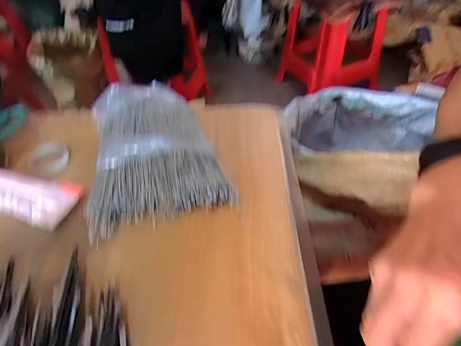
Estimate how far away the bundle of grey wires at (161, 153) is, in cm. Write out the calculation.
Endpoints: (111, 84), (111, 235)
Physical span ≈ 18.4 cm
Span in pixels = 235 - 84 = 151 px
Focal length ≈ 310 px
Depth = focal length * physical span / span in pixels = 310 * 18.4 / 151 = 37.8 cm
